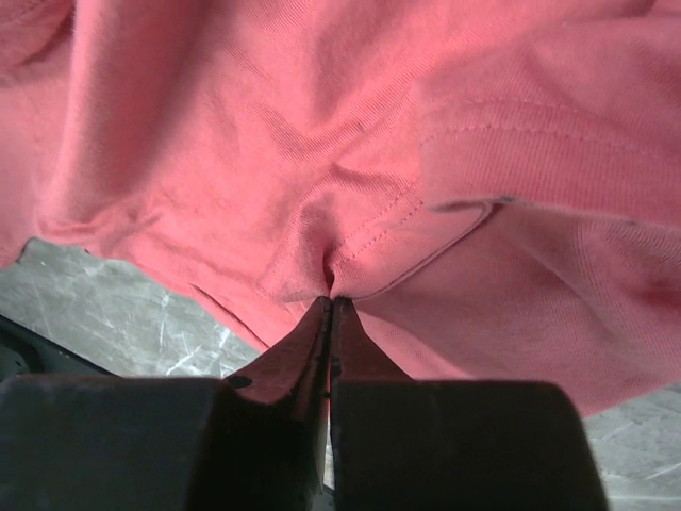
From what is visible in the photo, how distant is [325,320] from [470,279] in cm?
4.7

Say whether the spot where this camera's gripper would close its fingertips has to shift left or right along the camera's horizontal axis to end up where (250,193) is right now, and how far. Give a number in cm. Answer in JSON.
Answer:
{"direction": "left", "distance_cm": 3.0}

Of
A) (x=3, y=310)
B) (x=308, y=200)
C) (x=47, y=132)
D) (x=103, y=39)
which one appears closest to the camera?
(x=103, y=39)

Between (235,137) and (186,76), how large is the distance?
24 mm

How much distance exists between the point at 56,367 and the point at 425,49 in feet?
1.133

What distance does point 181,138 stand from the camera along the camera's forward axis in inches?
5.98

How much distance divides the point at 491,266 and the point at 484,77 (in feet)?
0.202

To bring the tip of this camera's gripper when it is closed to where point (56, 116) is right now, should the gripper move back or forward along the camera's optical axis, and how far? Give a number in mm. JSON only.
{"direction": "forward", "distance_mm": 21}

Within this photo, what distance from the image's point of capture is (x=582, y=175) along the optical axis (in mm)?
67

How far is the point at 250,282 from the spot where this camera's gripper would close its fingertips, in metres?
0.045

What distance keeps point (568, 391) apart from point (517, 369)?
0.053ft

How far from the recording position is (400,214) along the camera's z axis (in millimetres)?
120

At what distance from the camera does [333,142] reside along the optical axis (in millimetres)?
128

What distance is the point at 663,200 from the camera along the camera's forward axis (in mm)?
67

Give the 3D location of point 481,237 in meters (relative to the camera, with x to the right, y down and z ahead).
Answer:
(0.038, -0.004, 0.120)

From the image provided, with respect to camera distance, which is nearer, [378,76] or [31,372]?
[378,76]

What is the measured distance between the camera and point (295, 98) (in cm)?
12.4

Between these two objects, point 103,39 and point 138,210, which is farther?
point 138,210

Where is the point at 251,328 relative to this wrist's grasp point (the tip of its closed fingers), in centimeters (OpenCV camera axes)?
(-3.9, 1.6, 4.3)

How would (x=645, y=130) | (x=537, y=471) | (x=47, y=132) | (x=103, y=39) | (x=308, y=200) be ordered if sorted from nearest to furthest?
1. (x=537, y=471)
2. (x=645, y=130)
3. (x=103, y=39)
4. (x=308, y=200)
5. (x=47, y=132)

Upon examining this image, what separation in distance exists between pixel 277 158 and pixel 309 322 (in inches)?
2.26

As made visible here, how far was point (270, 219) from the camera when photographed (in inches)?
6.01

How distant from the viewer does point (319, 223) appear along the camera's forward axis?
0.133 metres

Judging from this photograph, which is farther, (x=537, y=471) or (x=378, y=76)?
(x=378, y=76)

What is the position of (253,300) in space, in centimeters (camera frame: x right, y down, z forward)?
(-4.1, 2.0, 17.9)

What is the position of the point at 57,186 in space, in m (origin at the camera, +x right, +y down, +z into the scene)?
(-0.107, -0.024, 0.151)

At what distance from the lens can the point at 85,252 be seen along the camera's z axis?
0.727ft
